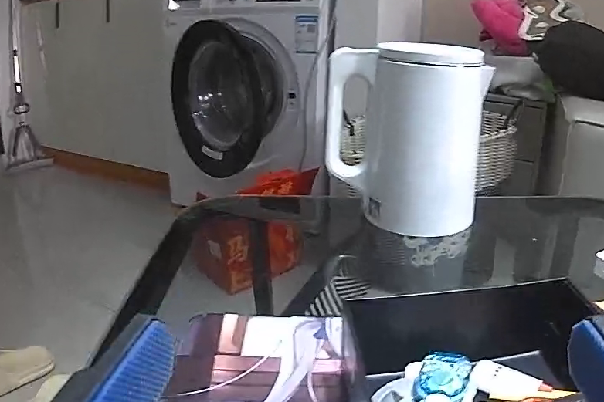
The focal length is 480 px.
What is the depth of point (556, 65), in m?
1.17
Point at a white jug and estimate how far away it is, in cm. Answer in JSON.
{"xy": [415, 180], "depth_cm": 56.1}
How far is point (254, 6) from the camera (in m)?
1.30
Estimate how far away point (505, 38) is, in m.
1.35
